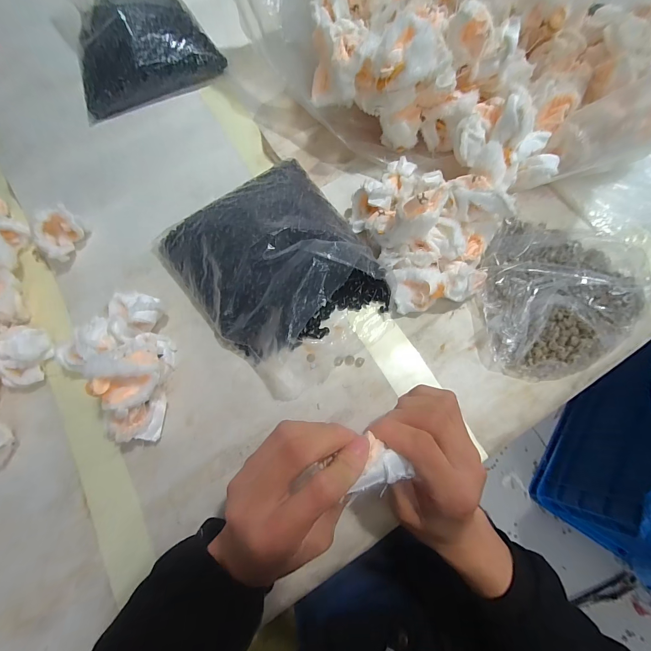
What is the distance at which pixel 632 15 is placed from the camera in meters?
0.337

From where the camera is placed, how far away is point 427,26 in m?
0.313

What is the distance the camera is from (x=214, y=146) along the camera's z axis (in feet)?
1.419

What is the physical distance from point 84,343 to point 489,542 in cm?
40.9

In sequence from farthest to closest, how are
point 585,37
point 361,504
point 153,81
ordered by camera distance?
point 153,81
point 585,37
point 361,504

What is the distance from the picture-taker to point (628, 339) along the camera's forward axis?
334 mm

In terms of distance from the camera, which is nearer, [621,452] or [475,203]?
[475,203]

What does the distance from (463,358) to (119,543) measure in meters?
0.373

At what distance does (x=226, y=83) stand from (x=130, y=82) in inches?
4.85

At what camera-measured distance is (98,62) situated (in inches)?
16.12

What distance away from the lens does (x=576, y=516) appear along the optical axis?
0.811 metres

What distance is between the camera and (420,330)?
35.0 cm

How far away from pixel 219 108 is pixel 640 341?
1.927 ft

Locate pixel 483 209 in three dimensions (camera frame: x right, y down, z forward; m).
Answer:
(0.157, -0.115, 0.324)

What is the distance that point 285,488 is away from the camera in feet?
0.602

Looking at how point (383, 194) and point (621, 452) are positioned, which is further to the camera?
point (621, 452)

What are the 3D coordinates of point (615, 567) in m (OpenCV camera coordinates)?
(0.773, 0.648, 0.860)

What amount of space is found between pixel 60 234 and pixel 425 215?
0.417 m

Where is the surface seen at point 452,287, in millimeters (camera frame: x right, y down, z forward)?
(130, -39, 330)

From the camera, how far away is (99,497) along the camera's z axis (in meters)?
0.298

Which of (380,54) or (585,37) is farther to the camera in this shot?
(585,37)

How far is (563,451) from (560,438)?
4.2 cm

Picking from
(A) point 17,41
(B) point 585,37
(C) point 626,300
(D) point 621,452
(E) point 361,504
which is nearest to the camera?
(E) point 361,504
